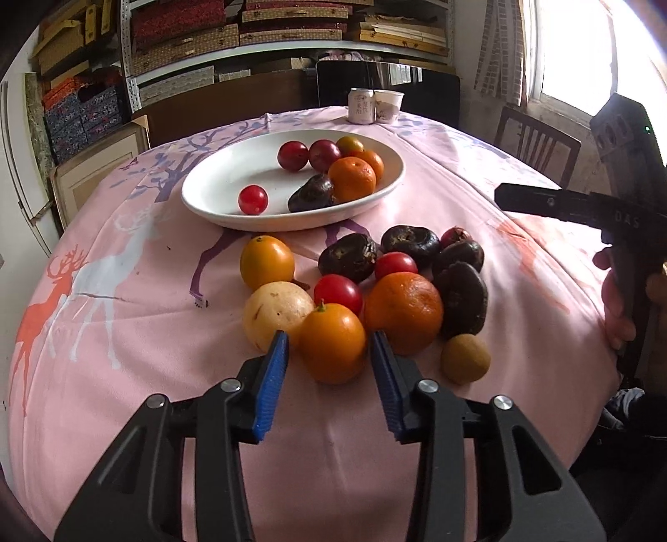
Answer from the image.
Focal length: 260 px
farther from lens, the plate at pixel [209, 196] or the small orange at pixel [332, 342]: the plate
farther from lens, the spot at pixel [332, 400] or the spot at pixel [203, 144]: the spot at pixel [203, 144]
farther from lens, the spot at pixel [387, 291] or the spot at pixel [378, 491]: the spot at pixel [387, 291]
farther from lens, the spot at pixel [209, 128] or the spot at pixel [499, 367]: the spot at pixel [209, 128]
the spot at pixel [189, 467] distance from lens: 3.5 inches
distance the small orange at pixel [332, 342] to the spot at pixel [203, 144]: 22.7 inches
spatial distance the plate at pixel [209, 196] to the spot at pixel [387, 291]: 9.3 inches
